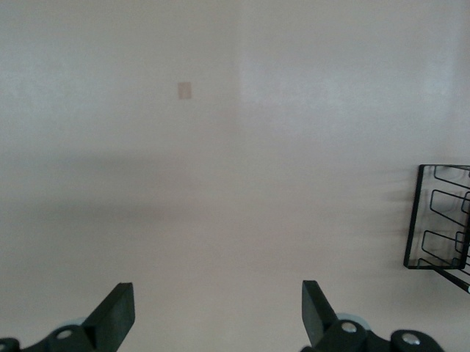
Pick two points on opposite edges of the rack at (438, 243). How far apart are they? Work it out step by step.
Actual size ≈ 22.9 cm
Edges: (436, 164), (436, 271)
Apparent size = 271 - 164 = 107 px
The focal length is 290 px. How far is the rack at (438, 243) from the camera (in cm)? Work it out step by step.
Distance from the camera = focal length * actual size / apparent size = 290 * 22.9 / 107 = 62.1 cm
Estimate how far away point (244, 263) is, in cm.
58.8
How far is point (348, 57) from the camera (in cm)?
52.1
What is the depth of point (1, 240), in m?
0.55
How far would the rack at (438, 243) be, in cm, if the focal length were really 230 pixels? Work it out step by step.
Distance from the camera = focal length * actual size / apparent size = 230 * 22.9 / 107 = 49.2 cm
